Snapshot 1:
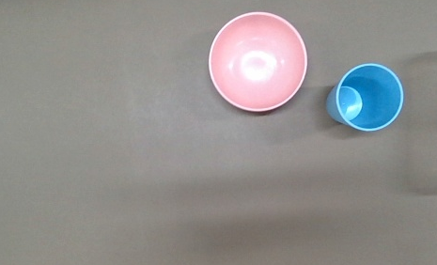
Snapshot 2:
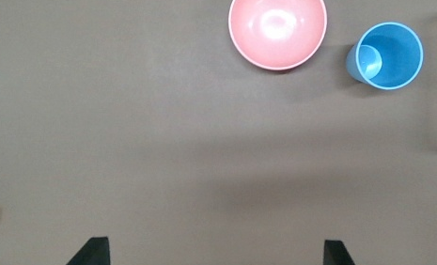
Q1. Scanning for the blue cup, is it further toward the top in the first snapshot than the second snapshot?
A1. no

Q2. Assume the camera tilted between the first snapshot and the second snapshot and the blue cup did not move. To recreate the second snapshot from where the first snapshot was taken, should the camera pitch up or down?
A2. down

